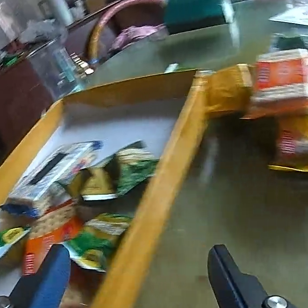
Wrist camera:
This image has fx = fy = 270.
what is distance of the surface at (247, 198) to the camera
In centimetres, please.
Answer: about 23.3 cm
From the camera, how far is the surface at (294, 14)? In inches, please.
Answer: about 17.9 in
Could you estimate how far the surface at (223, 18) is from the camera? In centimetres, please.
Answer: about 50.7 cm
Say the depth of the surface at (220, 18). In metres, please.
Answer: about 0.508 m
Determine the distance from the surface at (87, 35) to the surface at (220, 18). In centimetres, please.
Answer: about 103.7 cm
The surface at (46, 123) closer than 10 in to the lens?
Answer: nope
